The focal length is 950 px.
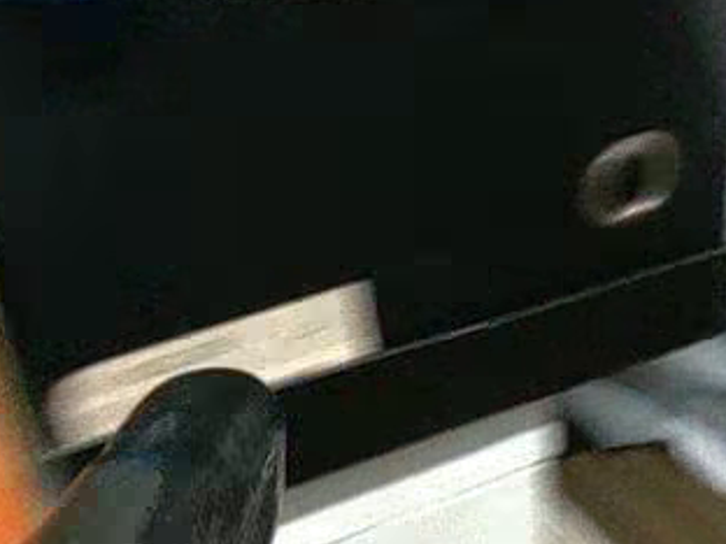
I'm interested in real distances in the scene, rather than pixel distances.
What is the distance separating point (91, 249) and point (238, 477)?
17.7 centimetres

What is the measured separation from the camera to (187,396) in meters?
0.091

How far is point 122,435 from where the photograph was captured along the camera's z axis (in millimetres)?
83

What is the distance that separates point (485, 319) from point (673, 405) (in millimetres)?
114

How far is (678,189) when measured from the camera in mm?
315

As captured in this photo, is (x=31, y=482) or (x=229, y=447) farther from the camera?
(x=31, y=482)

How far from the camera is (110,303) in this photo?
25.6 centimetres

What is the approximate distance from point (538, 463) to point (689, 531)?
0.060 meters

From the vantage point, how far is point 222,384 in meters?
0.094

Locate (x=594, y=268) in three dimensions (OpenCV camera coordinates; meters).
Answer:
(0.077, -0.001, 0.311)

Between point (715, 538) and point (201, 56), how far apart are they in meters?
0.231

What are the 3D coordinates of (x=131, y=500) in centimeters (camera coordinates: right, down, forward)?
(-1.7, 1.7, 7.1)

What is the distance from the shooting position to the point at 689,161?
0.314 meters

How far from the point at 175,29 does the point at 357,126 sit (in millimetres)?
52

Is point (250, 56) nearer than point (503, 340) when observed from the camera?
Yes

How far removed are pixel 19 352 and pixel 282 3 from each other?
110 millimetres

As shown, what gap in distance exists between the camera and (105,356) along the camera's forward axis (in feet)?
0.853

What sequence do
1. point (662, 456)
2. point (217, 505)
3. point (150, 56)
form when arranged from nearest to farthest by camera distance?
point (217, 505) < point (150, 56) < point (662, 456)

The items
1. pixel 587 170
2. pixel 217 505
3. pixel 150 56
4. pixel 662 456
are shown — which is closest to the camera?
pixel 217 505

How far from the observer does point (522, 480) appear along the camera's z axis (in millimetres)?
342

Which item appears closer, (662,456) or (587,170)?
(587,170)

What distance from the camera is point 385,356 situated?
0.962 feet

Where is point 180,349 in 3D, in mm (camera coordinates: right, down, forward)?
(-49, 22, 267)
